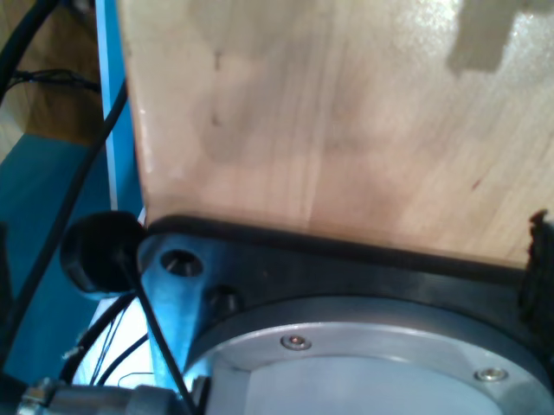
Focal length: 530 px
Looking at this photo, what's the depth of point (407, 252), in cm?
It's 13.8 centimetres away.

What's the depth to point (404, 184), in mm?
Somewhere near 123 millimetres.

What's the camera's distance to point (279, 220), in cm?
13.7 centimetres, roughly.

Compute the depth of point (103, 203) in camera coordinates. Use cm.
107.0 centimetres, roughly.

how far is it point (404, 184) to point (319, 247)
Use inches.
Looks like 1.1 inches.

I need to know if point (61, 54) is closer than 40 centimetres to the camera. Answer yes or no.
No.

